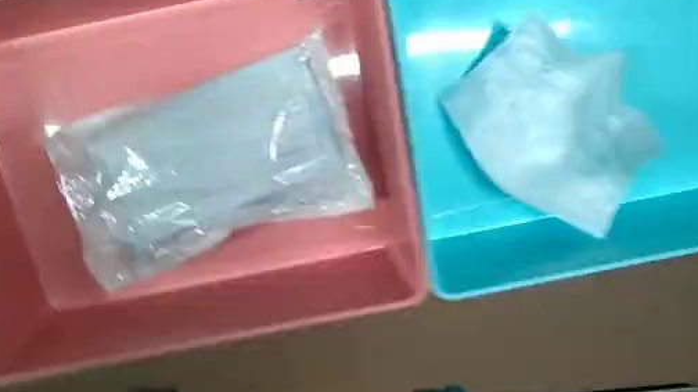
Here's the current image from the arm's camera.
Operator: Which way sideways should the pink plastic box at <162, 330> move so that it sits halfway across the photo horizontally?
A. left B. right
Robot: B
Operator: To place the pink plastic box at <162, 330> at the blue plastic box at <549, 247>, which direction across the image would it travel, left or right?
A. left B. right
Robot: B
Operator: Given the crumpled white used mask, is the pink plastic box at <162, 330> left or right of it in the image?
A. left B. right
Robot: A
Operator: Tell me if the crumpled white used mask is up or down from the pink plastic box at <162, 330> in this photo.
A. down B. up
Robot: B
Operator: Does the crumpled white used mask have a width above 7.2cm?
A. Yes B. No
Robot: A
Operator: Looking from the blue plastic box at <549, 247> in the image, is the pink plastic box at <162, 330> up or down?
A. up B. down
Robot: B
